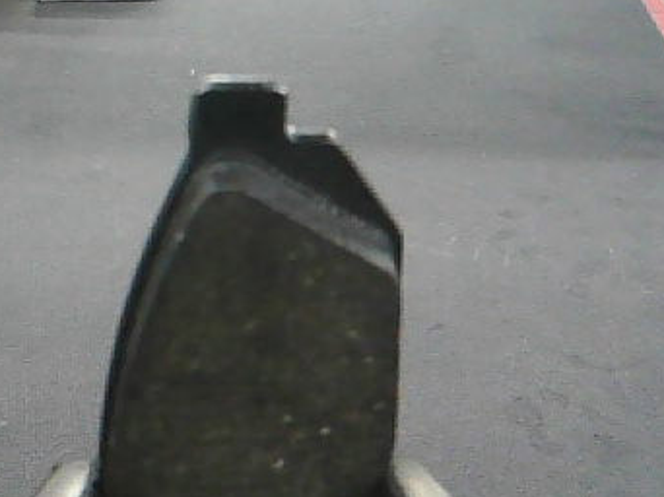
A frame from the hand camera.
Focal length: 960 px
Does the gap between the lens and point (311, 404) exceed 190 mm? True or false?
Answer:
False
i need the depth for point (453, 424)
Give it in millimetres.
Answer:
About 503 mm from the camera.
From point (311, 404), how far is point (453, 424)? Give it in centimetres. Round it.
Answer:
It's about 39 cm.
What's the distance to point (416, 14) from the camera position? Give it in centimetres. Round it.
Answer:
106 cm from the camera.
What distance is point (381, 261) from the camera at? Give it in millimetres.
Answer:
Somewhere near 120 mm.
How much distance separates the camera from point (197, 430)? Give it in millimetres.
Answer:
It's roughly 119 mm from the lens.
